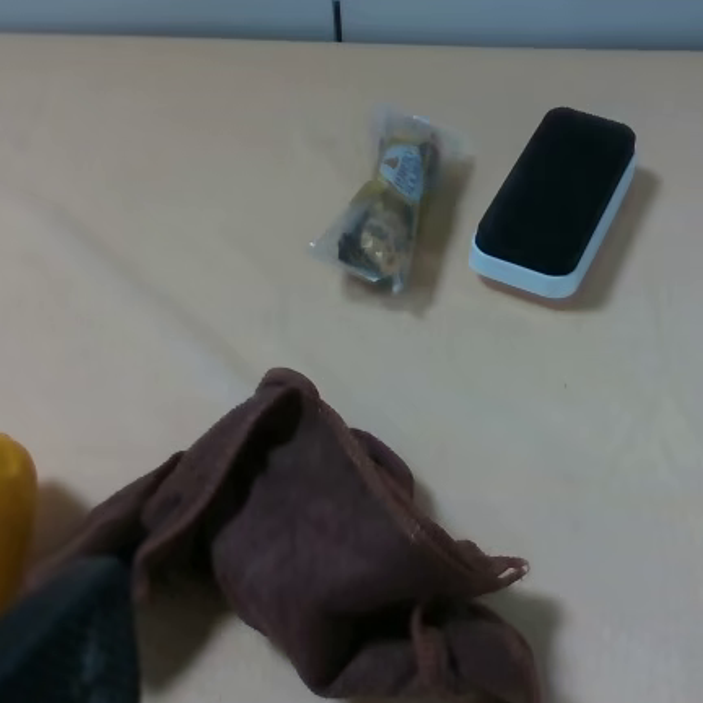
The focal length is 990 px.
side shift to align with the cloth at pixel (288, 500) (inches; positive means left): +3
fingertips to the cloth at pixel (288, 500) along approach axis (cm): 22
